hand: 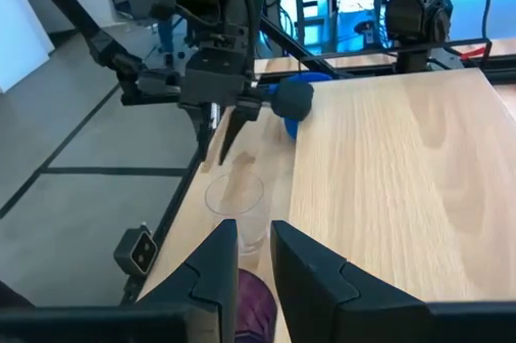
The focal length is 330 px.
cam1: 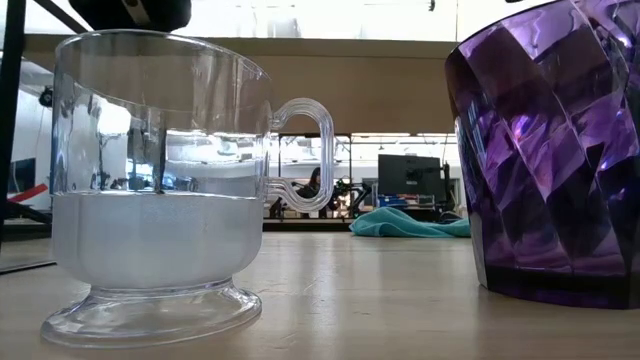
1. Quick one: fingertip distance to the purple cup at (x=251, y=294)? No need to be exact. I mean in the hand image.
Approximately 181mm.
